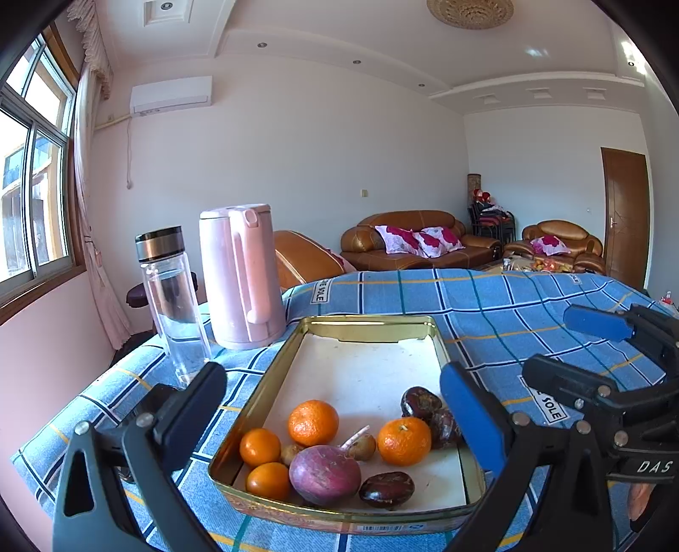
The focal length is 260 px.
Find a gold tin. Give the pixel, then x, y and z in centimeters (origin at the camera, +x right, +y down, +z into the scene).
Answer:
(272,374), at (-6.6, 9.3, 27.4)

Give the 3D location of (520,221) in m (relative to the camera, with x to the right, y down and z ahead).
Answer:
(3.087, -1.131, 3.312)

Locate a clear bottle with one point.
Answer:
(172, 297)

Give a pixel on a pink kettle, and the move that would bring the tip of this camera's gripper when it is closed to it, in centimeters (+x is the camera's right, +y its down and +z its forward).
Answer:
(242, 276), offset (-13.0, -5.5, 23.1)

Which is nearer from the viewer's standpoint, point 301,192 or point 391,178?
point 301,192

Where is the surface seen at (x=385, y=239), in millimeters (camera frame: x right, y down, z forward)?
(551, -522, 2568)

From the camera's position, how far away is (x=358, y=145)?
274.8 cm

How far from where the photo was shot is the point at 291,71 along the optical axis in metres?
2.075

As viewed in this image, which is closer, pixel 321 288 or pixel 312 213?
pixel 321 288

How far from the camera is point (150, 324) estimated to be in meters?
1.944

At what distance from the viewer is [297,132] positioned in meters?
2.354

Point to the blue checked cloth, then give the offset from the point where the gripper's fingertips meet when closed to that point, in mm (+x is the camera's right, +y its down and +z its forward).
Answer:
(488,306), offset (303, -4, 304)

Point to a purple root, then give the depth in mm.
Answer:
(325, 474), 139 mm

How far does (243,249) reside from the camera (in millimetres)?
318

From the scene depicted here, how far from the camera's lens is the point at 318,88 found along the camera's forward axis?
7.533 feet

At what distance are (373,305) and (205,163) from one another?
229.7 cm

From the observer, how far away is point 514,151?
302.8 centimetres

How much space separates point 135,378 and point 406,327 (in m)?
0.408

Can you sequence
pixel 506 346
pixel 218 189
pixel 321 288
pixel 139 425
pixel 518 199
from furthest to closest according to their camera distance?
pixel 518 199 → pixel 218 189 → pixel 321 288 → pixel 506 346 → pixel 139 425

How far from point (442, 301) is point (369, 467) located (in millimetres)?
354

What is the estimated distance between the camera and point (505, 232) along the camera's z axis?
330.7 centimetres

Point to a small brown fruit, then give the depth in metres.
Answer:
(364, 447), 0.185 metres

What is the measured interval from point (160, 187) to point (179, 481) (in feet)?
8.022
